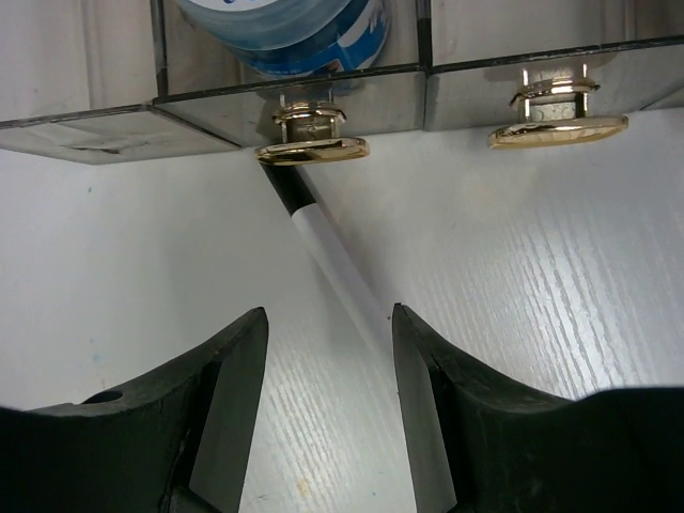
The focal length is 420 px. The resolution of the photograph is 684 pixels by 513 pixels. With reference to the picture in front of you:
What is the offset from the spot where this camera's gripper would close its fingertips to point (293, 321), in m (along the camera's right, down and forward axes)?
(-0.017, 0.008, 0.039)

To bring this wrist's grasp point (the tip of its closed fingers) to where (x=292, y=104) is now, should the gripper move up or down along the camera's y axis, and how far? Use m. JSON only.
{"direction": "up", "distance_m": 0.067}

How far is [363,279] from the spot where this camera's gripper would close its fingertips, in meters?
0.037

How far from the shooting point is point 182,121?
0.137 metres

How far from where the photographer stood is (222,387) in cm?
9.1

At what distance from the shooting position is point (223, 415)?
0.092 meters

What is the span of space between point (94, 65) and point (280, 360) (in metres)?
0.164

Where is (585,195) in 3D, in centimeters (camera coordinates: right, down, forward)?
(9.4, -2.5, 16.3)

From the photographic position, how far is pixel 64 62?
0.199m

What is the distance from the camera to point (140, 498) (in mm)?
61

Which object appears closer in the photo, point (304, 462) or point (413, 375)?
point (413, 375)

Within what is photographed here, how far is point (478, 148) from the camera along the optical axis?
0.170 meters

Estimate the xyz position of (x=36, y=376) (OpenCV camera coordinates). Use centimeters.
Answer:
(-15.9, 6.1, 21.6)

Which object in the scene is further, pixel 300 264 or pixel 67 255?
pixel 67 255

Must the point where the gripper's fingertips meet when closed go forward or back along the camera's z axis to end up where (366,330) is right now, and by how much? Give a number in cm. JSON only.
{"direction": "forward", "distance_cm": 3.3}

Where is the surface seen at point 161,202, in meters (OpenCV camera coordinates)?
(-0.085, -0.027, 0.196)

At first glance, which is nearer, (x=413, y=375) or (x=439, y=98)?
(x=413, y=375)

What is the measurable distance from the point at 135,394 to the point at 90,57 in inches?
7.52

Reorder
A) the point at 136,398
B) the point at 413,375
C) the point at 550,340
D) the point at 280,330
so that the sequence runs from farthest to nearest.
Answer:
the point at 280,330, the point at 550,340, the point at 413,375, the point at 136,398

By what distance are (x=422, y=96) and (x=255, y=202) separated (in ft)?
0.295

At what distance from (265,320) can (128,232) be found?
0.103m

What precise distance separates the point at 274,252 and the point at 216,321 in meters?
0.043

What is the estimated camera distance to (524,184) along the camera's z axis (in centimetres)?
16.7

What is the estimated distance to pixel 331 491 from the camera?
19.0 cm

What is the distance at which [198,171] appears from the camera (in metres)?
0.192

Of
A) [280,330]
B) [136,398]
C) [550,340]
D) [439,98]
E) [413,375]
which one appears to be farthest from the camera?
[280,330]

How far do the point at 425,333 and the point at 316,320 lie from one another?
0.274 feet
